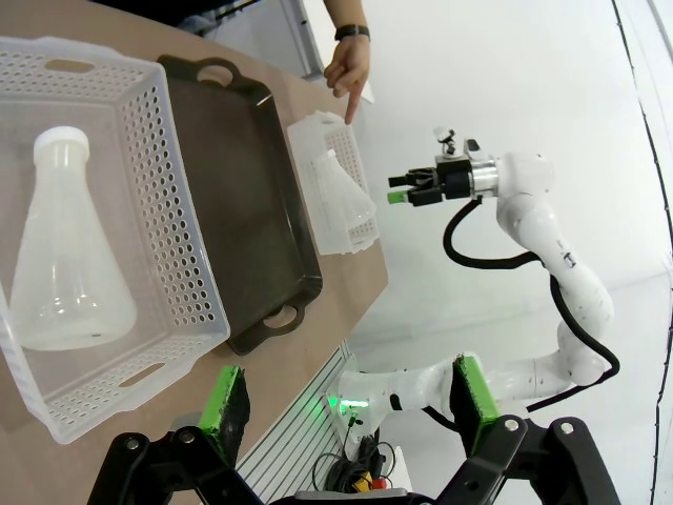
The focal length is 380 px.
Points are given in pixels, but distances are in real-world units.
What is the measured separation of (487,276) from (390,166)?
80.3cm

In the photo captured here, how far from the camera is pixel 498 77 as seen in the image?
1.450 meters

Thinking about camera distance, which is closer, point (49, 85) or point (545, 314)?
point (49, 85)

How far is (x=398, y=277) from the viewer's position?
82.37 inches

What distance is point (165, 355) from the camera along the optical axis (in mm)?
322

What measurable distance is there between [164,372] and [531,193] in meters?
0.682

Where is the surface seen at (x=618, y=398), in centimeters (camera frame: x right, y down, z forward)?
(155.9, 77.5, 158.2)

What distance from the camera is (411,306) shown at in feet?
7.055

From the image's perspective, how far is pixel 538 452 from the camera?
0.087 meters

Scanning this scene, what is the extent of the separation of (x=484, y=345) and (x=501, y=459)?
7.030 ft

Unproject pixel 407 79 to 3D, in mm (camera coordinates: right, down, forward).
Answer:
(320, -794, 1555)

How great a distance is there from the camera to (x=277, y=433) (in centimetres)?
75.7

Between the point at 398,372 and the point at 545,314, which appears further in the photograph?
the point at 545,314

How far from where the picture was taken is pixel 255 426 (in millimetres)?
471

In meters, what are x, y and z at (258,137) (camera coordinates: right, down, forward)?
(-0.129, -0.200, 0.606)

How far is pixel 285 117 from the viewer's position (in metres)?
0.723

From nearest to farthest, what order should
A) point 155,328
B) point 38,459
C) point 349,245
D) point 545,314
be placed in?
1. point 38,459
2. point 155,328
3. point 349,245
4. point 545,314

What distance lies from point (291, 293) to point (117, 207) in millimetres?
334

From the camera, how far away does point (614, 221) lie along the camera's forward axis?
1.517 m

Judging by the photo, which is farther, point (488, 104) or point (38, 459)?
point (488, 104)

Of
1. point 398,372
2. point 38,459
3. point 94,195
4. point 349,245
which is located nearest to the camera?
point 38,459

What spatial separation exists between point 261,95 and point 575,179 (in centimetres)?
155.2

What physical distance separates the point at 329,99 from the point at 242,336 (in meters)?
0.749
